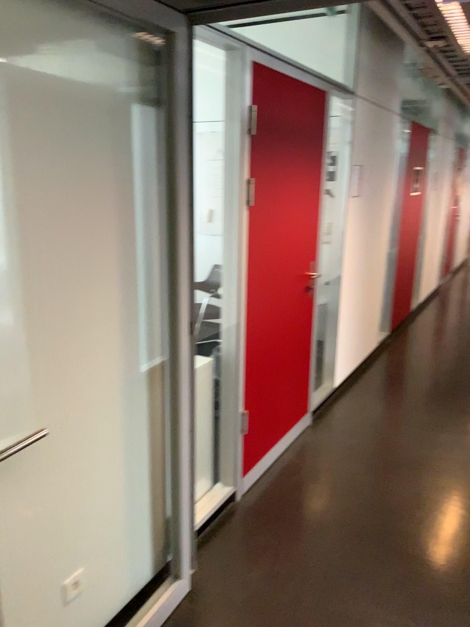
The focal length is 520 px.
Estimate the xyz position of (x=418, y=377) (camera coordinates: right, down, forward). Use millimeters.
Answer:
(1529, 584, 4328)

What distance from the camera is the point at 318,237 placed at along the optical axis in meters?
3.53

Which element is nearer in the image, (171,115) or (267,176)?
(171,115)

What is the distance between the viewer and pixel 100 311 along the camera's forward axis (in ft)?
5.40

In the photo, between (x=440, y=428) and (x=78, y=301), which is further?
(x=440, y=428)

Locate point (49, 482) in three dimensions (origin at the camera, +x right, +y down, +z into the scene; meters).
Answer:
(-0.54, 0.52, 1.53)

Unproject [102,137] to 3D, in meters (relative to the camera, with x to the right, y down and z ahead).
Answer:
(-0.39, -0.51, 1.56)

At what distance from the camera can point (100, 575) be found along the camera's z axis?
1826mm

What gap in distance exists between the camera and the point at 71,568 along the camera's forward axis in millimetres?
1670

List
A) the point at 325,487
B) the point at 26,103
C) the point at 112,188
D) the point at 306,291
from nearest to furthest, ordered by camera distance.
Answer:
the point at 26,103
the point at 112,188
the point at 325,487
the point at 306,291

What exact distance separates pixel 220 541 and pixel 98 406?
109cm

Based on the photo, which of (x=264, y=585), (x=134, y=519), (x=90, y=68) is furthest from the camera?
(x=264, y=585)

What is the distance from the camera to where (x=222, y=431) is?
8.34 feet

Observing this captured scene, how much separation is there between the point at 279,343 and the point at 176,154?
1401 mm

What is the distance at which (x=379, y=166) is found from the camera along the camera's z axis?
14.7ft

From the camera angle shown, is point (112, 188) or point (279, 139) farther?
point (279, 139)

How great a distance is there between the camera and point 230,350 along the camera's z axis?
8.07 ft

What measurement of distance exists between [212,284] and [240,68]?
0.93 meters

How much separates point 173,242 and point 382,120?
3.28 metres

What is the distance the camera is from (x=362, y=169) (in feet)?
12.8

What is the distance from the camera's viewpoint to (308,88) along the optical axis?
109 inches

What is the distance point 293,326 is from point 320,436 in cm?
75

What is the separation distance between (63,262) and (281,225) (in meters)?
1.42
